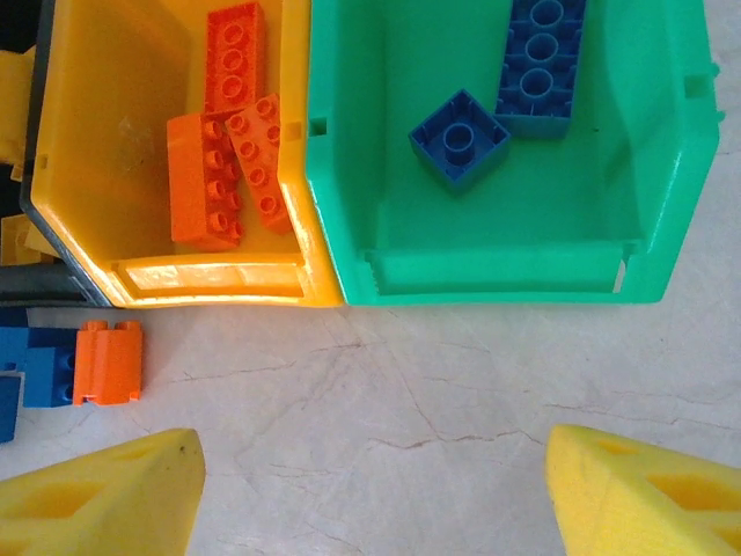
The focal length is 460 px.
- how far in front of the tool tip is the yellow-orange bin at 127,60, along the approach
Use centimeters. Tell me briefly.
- Approximately 18.0 cm.
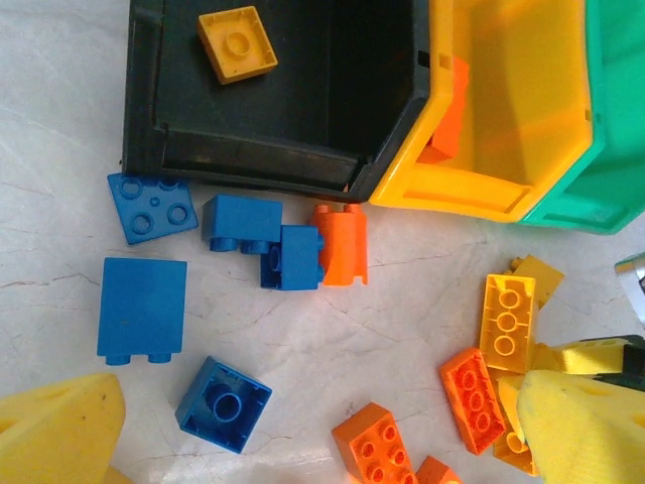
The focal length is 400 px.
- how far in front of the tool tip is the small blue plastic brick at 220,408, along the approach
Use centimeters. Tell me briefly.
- Approximately 6.2 cm.
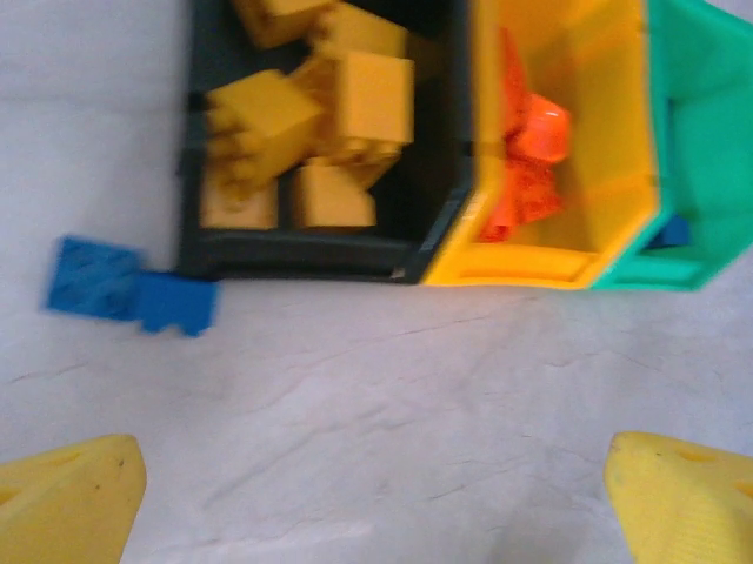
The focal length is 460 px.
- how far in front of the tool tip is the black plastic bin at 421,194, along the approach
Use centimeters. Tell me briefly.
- Approximately 14.9 cm.
